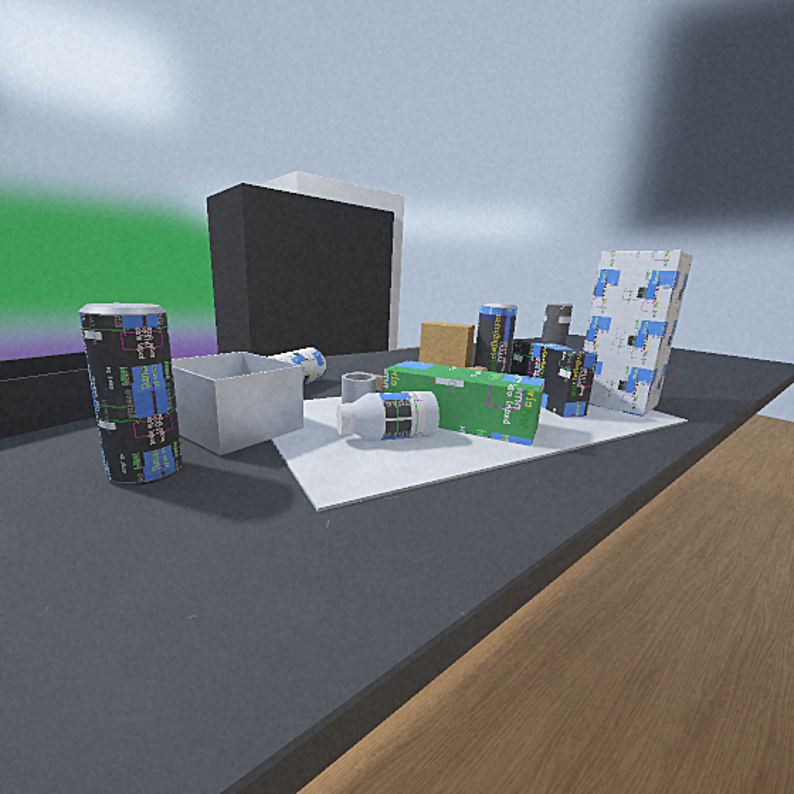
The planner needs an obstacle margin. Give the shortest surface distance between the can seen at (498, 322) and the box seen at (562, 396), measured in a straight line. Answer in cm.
0.9

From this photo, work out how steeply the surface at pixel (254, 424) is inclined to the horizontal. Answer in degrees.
90

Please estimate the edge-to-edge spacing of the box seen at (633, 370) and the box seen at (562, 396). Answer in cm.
3.6

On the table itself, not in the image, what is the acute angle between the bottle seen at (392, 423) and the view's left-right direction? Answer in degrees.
19

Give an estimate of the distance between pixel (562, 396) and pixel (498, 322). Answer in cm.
13.5

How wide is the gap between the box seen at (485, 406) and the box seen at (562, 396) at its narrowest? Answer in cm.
6.3

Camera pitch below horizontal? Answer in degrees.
16

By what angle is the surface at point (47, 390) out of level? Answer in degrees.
90

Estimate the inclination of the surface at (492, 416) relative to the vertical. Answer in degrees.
0

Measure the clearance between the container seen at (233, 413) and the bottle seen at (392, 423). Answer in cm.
4.2

